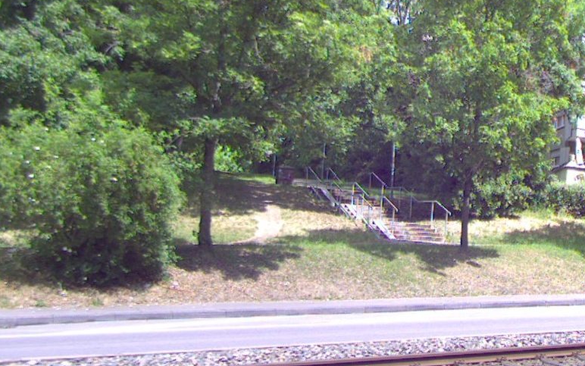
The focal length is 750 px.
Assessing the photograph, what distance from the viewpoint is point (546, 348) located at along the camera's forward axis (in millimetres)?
9462

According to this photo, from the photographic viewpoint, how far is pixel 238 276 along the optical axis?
17128 mm

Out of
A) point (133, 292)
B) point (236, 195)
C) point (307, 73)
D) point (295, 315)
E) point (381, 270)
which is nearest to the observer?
point (295, 315)

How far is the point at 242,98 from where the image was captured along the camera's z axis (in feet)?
55.5

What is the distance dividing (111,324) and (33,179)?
412 cm

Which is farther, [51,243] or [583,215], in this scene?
[583,215]

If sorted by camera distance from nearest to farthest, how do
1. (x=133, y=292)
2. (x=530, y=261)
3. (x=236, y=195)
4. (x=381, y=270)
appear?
(x=133, y=292) < (x=381, y=270) < (x=530, y=261) < (x=236, y=195)

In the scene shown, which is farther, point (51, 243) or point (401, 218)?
point (401, 218)

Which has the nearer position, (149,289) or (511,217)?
(149,289)

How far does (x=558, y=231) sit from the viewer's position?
94.1 ft

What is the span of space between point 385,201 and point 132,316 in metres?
20.5

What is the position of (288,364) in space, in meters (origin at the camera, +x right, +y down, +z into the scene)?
(-0.04, 1.90, 8.11)

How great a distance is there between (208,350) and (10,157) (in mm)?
7842

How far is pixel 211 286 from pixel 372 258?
4.88 metres

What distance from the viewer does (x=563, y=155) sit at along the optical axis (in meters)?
48.8

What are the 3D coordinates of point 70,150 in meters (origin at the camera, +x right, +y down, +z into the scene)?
(-4.18, -0.56, 15.35)

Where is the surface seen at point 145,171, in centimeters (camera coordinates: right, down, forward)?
(-285, -19, 1569)

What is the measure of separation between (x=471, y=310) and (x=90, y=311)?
7137 millimetres

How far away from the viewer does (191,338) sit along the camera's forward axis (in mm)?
10326

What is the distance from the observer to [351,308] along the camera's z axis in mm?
15319

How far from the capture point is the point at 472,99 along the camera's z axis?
1981 centimetres

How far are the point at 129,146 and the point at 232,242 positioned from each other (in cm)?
492

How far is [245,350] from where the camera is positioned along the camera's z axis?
8703 millimetres
